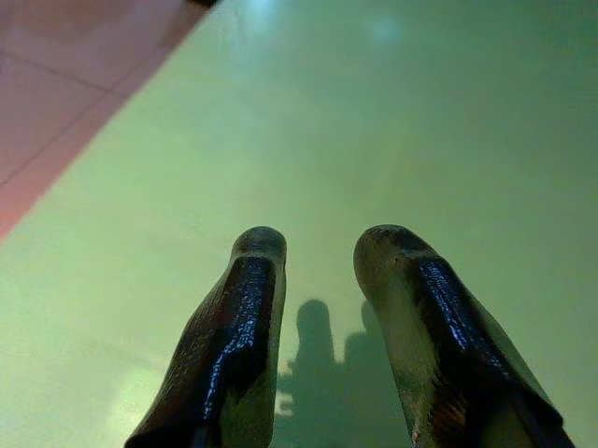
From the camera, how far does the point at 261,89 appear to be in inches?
10.03

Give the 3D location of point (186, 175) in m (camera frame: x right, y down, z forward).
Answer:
(-0.063, -0.026, 0.210)

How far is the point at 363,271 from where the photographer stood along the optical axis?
0.103m

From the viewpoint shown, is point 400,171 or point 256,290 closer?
point 256,290

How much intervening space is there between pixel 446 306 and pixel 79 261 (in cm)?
17.1

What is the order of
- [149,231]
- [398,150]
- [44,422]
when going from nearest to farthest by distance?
[44,422] → [149,231] → [398,150]

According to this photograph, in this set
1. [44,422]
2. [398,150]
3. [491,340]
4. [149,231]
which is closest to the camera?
[491,340]

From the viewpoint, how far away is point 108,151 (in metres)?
0.215

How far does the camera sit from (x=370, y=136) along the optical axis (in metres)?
0.240

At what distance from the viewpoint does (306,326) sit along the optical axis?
0.169 meters

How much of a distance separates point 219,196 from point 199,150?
36 millimetres

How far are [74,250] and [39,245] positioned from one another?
17 mm

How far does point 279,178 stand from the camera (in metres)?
0.214

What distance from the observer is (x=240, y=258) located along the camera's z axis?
8.1cm

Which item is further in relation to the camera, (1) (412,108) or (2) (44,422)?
(1) (412,108)

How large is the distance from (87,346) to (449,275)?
0.494 feet

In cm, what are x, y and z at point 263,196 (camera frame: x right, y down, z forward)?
(-1.9, -1.4, 20.6)

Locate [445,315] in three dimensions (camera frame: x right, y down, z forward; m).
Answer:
(0.025, 0.016, 0.064)

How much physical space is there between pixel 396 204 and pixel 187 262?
11.6 cm

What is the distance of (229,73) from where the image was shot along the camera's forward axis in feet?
0.854

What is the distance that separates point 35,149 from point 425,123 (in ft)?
3.256

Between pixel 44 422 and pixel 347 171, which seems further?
pixel 347 171

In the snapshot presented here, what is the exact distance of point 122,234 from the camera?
0.614ft
